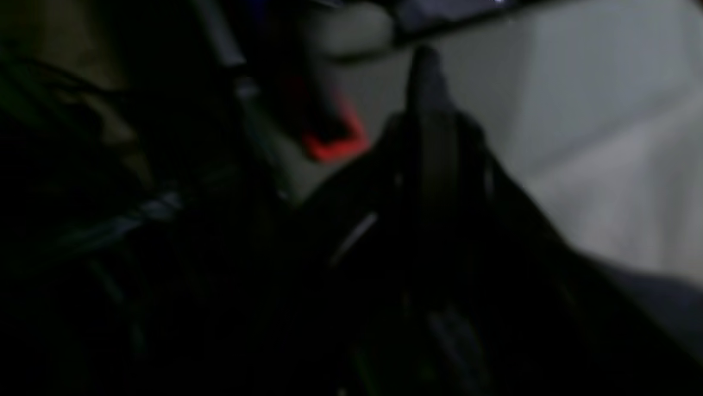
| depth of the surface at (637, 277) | 259 mm. |
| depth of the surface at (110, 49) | 1097 mm. |
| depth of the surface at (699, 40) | 329 mm. |
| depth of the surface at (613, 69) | 309 mm. |
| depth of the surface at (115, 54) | 1093 mm. |
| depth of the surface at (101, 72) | 1075 mm. |
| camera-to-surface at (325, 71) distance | 250 mm. |
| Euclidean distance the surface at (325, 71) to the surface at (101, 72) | 992 mm. |
